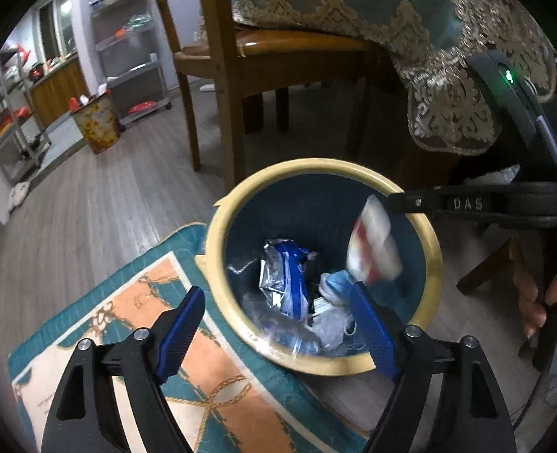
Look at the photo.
Along the camera's viewing axis, point (x=302, y=205) is 33.4 centimeters out.
Of the two, point (x=279, y=270) and point (x=195, y=345), the farther is point (x=279, y=270).
Between point (x=241, y=355) and point (x=126, y=175), the distance is 84.9 centimeters.
From point (x=302, y=205) to point (x=426, y=123) it is 25.7 centimeters.
In the depth comparison of point (x=426, y=123) and point (x=241, y=355), the closer one is point (x=241, y=355).
The real-world distance between point (x=195, y=345) and point (x=279, y=270) is approximately 19.3 centimeters.
The camera depth at point (x=138, y=80) is 90.3 centimeters.
